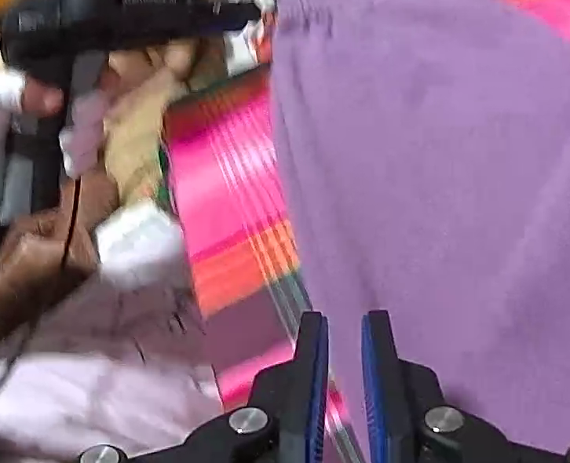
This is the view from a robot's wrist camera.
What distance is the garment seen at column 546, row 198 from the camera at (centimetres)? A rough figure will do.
18 centimetres

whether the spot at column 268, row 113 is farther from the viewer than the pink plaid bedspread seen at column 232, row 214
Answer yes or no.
Yes

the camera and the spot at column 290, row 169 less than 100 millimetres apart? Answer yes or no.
No

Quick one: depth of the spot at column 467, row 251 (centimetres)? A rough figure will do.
18 centimetres

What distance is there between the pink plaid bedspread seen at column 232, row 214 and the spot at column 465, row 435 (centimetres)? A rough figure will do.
19 centimetres

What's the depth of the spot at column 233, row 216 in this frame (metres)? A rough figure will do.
0.24 metres

